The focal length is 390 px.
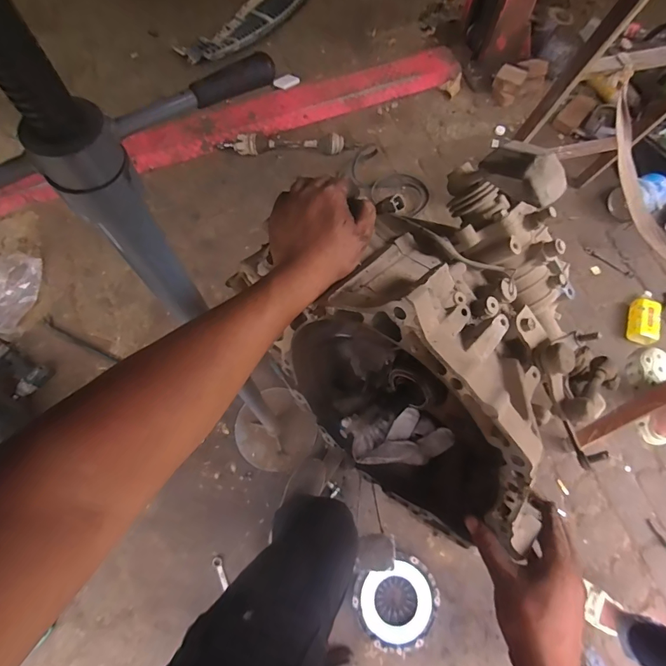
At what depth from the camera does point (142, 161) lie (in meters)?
1.75

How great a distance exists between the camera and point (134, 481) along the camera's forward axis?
260 mm

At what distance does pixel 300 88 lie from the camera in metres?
1.92

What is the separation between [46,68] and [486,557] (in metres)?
0.52

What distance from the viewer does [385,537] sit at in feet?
3.22

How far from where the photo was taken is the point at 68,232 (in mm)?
1572

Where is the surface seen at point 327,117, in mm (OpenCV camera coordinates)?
(-26, -1022, 1874)

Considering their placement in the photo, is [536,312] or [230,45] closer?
[536,312]

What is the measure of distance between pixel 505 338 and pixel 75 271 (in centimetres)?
170.5

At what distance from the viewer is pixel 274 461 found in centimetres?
134.7

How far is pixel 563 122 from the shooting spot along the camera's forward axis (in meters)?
1.77

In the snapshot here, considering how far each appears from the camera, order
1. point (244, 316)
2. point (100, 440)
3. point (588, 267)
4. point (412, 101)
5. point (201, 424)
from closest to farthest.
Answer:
1. point (100, 440)
2. point (201, 424)
3. point (244, 316)
4. point (588, 267)
5. point (412, 101)

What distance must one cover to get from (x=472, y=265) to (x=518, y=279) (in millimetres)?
56

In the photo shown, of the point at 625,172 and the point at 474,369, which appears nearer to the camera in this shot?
the point at 474,369

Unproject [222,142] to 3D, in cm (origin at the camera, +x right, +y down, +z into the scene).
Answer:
(-50.1, -86.4, 179.1)

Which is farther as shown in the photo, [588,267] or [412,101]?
[412,101]

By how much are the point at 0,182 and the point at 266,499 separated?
49.01 inches

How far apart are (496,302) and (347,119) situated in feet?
5.73

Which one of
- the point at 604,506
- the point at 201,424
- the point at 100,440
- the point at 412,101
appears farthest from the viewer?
the point at 412,101

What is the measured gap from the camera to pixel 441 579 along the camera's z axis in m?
1.25

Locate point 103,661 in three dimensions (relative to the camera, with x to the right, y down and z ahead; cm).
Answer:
(-65.4, 93.7, 112.6)

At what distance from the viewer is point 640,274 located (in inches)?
59.38

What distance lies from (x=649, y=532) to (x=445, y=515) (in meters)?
1.22
